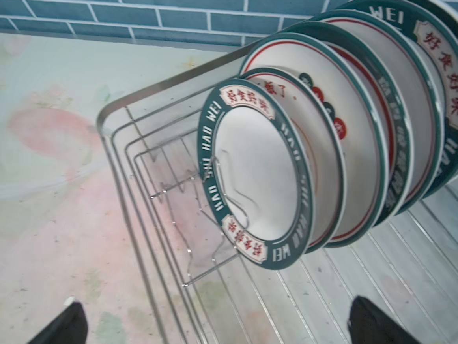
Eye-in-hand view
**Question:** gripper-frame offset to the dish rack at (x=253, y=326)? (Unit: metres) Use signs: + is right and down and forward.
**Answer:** +0.05, +0.21, +0.13

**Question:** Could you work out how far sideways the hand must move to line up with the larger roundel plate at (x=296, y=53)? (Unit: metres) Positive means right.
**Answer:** +0.07

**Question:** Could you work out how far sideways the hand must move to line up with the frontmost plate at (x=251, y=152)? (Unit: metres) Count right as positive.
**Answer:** +0.04

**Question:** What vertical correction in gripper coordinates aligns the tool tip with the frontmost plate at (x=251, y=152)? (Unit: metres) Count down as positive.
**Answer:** +0.03

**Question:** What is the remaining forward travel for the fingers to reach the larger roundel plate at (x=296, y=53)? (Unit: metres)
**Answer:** 0.18

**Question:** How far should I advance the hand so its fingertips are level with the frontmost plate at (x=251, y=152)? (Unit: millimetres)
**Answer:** 182

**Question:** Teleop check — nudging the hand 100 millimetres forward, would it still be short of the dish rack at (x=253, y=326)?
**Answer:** Yep

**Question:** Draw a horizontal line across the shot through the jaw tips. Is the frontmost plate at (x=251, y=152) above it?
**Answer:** Yep

